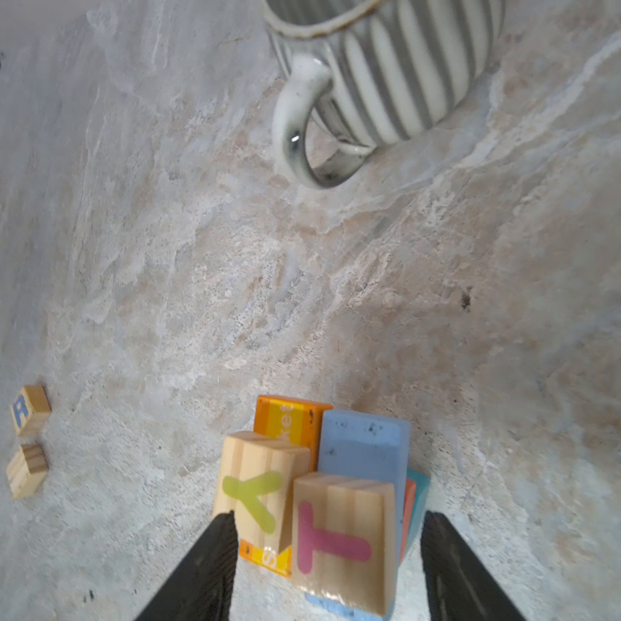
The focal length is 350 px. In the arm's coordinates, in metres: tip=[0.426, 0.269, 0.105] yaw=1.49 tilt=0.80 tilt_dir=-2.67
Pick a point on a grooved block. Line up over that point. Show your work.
Grooved block: at (264, 462)
Spot straight below the gripper: (336, 526)
Gap right in the image: about -0.026 m
Gap up in the image: about 0.015 m
Image right, in the arm's axes = (cos(yaw), sin(yaw)) = (cos(1.49), sin(1.49)) = (0.081, 0.997)
Image up, in the arm's axes = (-sin(yaw), cos(yaw)) = (-0.997, 0.081)
Move = gap right * image right + gap up * image up = -0.026 * (0.081, 0.997) + 0.015 * (-0.997, 0.081) = (-0.017, -0.025) m
Goal = tip + move = (0.426, 0.269) + (-0.017, -0.025) = (0.409, 0.244) m
Length of the move = sqrt((-0.017)^2 + (-0.025)^2) = 0.030 m
Lined up to begin with (within 0.02 m)? 0.030 >= 0.02, so no
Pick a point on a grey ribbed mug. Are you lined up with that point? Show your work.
Grey ribbed mug: at (381, 63)
Spot straight below the gripper: (336, 526)
Gap right in the image: about 0.017 m
Gap up in the image: about 0.149 m
Image right, in the arm's axes = (cos(yaw), sin(yaw)) = (cos(1.49), sin(1.49)) = (0.081, 0.997)
Image up, in the arm's axes = (-sin(yaw), cos(yaw)) = (-0.997, 0.081)
Move = gap right * image right + gap up * image up = 0.017 * (0.081, 0.997) + 0.149 * (-0.997, 0.081) = (-0.147, 0.029) m
Goal = tip + move = (0.426, 0.269) + (-0.147, 0.029) = (0.279, 0.298) m
Length of the move = sqrt((-0.147)^2 + 0.029^2) = 0.150 m
Lined up (within 0.02 m)? 0.150 >= 0.02, so no
